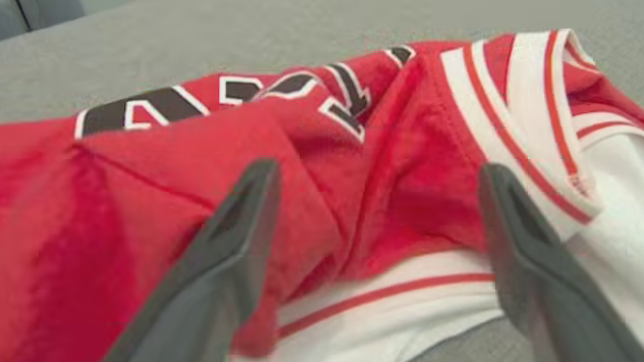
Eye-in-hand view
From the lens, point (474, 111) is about 16.8cm away.
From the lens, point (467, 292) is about 17.2cm away.
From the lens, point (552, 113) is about 17.9cm away.
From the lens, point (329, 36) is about 29.5cm away.
